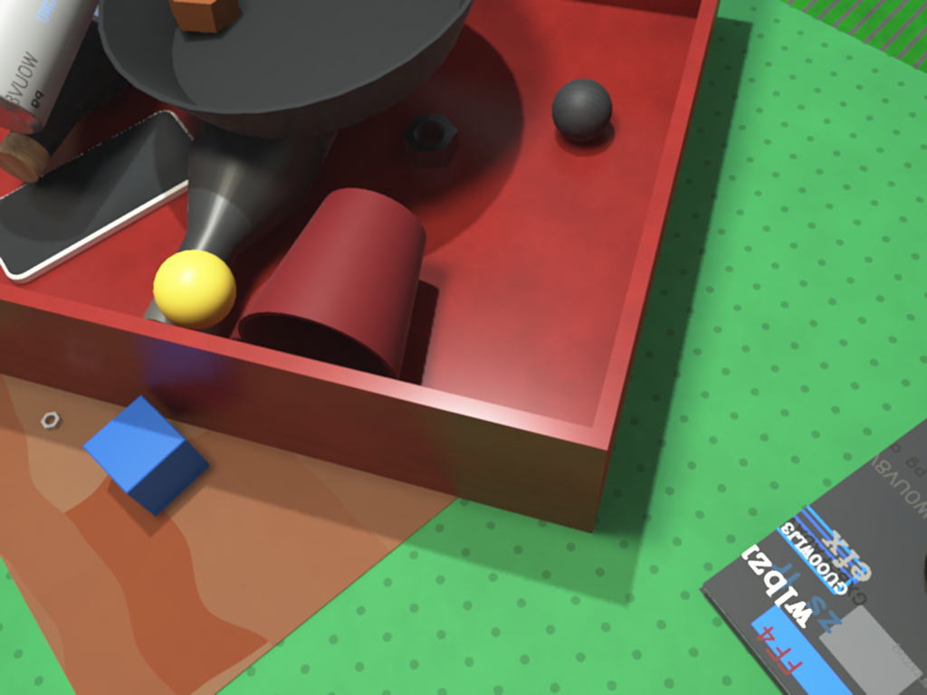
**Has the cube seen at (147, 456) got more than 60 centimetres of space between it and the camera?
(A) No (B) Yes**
(A)

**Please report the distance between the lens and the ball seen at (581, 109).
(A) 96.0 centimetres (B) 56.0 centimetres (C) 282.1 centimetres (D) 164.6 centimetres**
(B)

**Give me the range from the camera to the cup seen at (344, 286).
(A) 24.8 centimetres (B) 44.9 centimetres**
(B)

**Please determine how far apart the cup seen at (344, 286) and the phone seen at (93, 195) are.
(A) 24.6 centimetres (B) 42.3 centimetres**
(A)

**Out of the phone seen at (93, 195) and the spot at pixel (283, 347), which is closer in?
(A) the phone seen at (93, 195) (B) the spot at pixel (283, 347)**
(B)

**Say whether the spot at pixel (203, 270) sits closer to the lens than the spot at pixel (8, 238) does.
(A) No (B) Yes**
(B)

